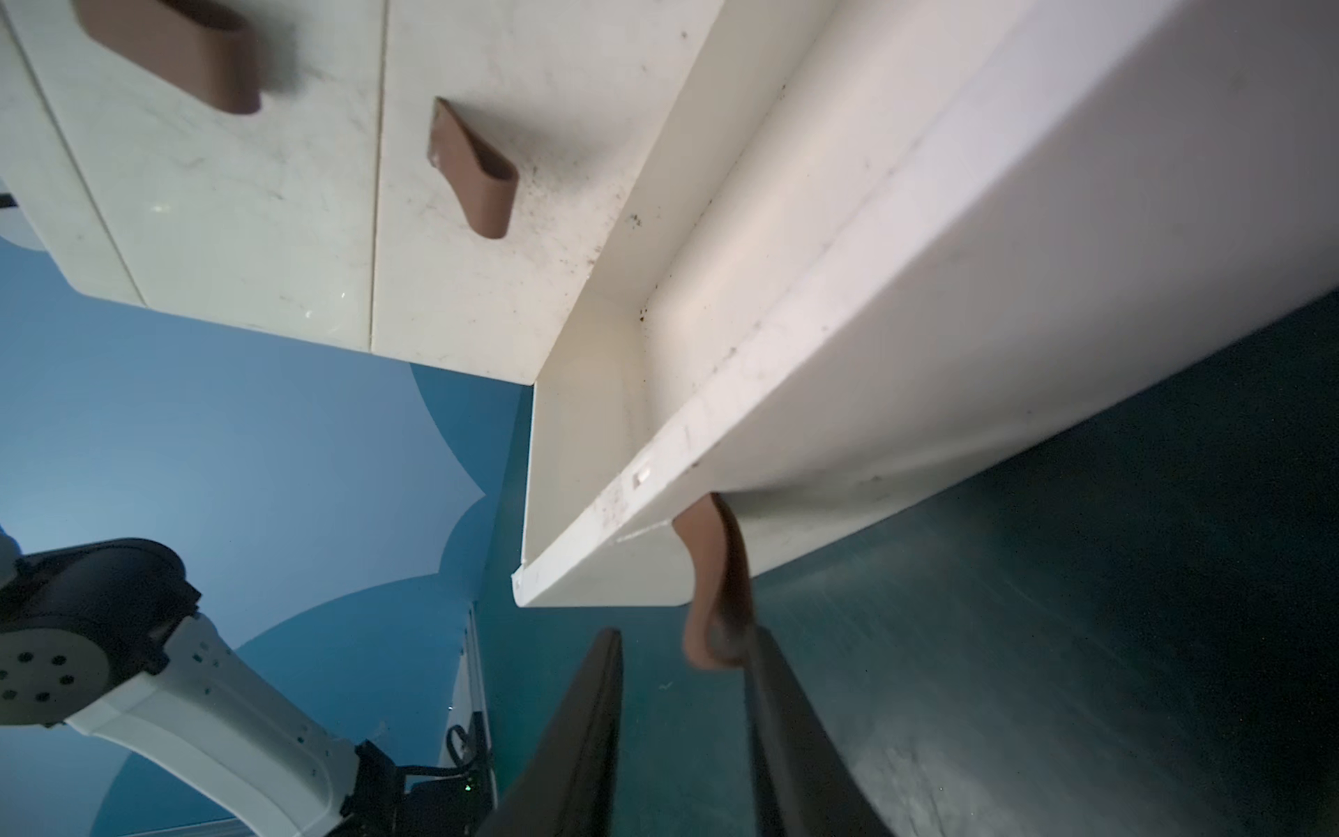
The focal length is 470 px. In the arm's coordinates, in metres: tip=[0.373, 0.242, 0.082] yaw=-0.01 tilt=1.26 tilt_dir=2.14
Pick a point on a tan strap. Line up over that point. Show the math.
Tan strap: at (718, 623)
Going straight down, the gripper lands at: (714, 668)
Error right in the image: about 0.004 m
Error up in the image: about 0.008 m
Image right, in the arm's axes = (cos(yaw), sin(yaw)) = (cos(-0.01), sin(-0.01)) = (1.000, -0.010)
Image up, in the arm's axes = (-sin(yaw), cos(yaw)) = (0.010, 1.000)
Move = error right * image right + error up * image up = 0.004 * (1.000, -0.010) + 0.008 * (0.010, 1.000) = (0.004, 0.008) m
Target = tip + move = (0.373, 0.242) + (0.004, 0.008) = (0.377, 0.250) m
Length of the move = sqrt(0.004^2 + 0.008^2) = 0.009 m
Lined up before the move (within 0.02 m)? 0.009 < 0.02, so yes
